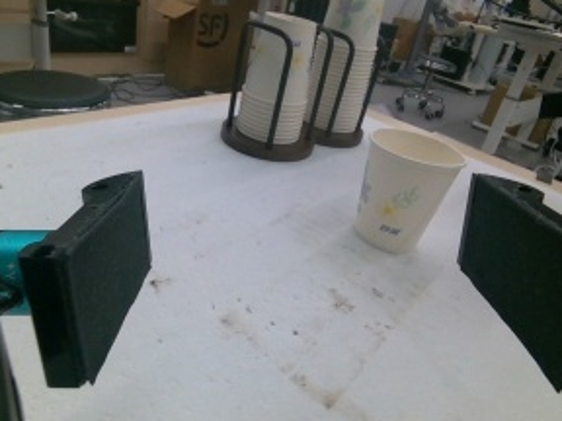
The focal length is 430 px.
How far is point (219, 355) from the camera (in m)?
0.218
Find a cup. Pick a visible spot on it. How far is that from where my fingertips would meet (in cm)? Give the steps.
Where the fingertips would meet: pixel (303, 221), depth ≈ 11.4 cm
Cup: pixel (414, 164), depth ≈ 28.7 cm
Ahead = object depth - fingertip depth = 28.7 - 11.4 = 17.3 cm
Right of the fingertips ≈ 9.0 cm
Down from the fingertips ≈ -2.7 cm
Total distance = √(ahead² + right² + down²) = √(17.3² + 9.0² + (-2.7)²) = 19.7 cm
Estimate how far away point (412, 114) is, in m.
3.324
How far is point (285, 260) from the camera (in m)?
0.300
